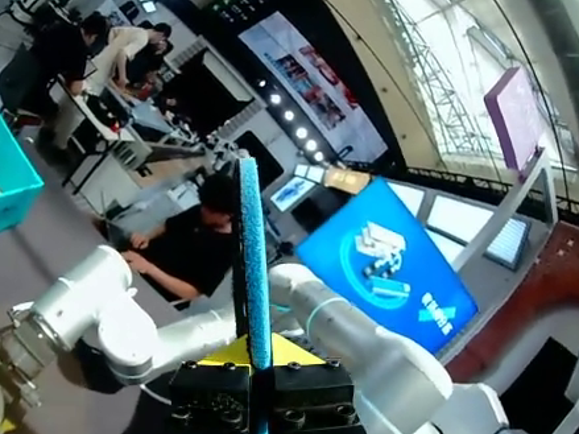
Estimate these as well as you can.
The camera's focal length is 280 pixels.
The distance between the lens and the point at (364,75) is 5.55 metres.
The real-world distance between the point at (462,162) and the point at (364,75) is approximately 2.81 metres.
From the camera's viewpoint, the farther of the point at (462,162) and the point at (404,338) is the point at (462,162).
